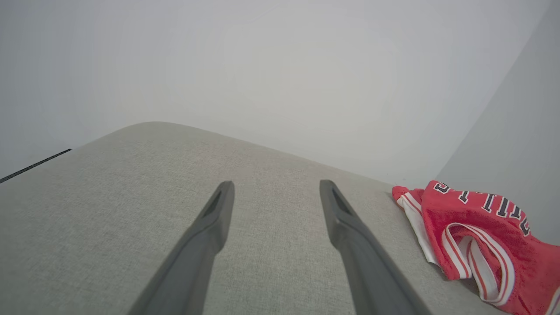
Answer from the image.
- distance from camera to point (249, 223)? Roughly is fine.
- approximately 11in
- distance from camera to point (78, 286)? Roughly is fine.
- approximately 7in
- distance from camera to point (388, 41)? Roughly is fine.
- approximately 22in
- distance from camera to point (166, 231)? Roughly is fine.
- approximately 9in
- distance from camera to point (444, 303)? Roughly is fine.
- approximately 10in
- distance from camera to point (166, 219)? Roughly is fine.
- approximately 10in
